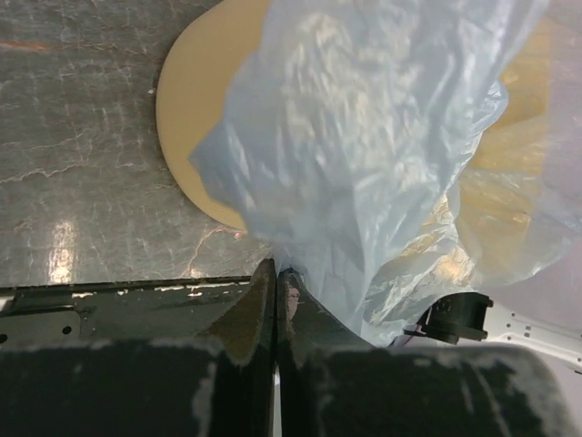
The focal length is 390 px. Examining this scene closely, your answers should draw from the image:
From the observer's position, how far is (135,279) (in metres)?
0.328

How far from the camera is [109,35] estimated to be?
0.296 metres

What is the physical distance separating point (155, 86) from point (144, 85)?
0.036 ft

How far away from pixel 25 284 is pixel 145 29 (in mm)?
217

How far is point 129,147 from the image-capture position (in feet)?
1.034

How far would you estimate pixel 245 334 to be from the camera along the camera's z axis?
8.0 cm

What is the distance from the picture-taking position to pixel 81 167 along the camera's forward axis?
289 millimetres

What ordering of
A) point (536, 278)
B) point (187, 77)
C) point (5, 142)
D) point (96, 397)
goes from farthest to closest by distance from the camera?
point (536, 278), point (187, 77), point (5, 142), point (96, 397)

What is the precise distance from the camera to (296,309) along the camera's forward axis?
0.094 metres

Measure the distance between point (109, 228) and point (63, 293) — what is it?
59 millimetres

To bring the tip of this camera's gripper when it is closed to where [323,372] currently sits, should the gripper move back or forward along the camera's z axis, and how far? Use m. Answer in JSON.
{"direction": "back", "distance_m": 0.116}

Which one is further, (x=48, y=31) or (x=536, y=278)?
(x=536, y=278)

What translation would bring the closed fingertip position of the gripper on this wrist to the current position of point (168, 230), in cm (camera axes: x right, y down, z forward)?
(-10.4, -0.8, 19.9)

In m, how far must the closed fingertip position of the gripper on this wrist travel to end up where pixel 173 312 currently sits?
0.240

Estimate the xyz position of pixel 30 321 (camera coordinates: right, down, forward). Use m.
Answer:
(-0.180, 0.071, 0.265)

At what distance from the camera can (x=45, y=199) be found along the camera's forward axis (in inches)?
10.70

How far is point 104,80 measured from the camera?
0.296 meters

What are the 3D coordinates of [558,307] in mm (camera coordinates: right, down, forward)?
(517, 172, 765)

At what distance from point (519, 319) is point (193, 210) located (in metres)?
0.501

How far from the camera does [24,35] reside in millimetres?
255

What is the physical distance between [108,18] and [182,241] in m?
0.190

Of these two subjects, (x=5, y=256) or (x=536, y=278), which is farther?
(x=536, y=278)

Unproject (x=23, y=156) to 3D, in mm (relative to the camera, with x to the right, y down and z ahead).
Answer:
(-182, -42, 260)

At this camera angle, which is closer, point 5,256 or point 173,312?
point 5,256

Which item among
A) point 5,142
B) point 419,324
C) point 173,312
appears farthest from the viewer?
point 419,324

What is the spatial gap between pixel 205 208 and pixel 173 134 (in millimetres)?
73

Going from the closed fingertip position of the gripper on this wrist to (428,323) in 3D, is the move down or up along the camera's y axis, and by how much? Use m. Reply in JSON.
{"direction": "down", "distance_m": 0.140}
